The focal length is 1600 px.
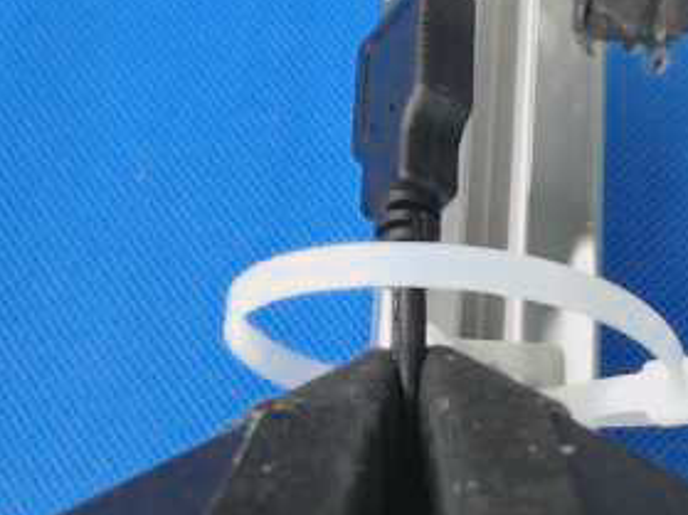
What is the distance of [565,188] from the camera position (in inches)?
8.36

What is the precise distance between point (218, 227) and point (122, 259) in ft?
0.050

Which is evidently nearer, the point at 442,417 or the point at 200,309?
the point at 442,417

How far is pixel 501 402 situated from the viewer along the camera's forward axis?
133 millimetres

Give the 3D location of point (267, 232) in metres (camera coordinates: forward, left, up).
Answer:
(0.243, 0.012, 0.004)

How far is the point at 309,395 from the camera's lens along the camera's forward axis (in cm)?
13.7

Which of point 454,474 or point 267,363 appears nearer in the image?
point 454,474

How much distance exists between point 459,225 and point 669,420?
0.135 feet

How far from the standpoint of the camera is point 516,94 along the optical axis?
223 millimetres

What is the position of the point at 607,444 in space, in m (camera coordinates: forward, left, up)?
(0.125, -0.021, -0.015)

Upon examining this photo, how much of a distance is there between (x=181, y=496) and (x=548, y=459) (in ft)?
0.088

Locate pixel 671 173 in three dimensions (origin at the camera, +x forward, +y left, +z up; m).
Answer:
(0.251, -0.052, 0.013)

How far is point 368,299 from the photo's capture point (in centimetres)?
23.8

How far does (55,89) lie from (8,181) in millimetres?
18

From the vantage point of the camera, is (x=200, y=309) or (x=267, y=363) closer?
(x=267, y=363)

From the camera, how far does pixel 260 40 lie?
26.0 centimetres

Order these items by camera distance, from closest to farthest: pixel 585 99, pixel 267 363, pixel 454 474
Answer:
pixel 454 474, pixel 267 363, pixel 585 99

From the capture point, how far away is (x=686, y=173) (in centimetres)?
25.2

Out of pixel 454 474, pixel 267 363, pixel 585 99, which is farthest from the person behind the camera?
pixel 585 99

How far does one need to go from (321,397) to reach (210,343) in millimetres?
99

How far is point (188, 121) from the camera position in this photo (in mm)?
252

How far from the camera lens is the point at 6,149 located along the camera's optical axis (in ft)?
0.816

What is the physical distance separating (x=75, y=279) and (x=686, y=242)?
3.66 inches
